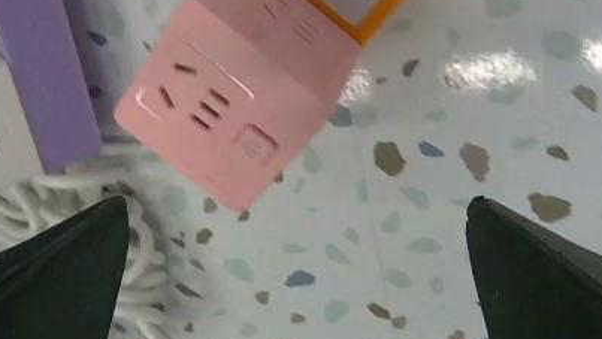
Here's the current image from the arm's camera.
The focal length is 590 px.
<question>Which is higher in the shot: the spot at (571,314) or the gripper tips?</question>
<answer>The gripper tips.</answer>
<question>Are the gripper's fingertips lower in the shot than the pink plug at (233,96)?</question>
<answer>Yes.</answer>
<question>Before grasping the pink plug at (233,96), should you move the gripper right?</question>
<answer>No.</answer>
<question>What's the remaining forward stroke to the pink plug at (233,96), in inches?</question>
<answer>About 2.0 inches.</answer>
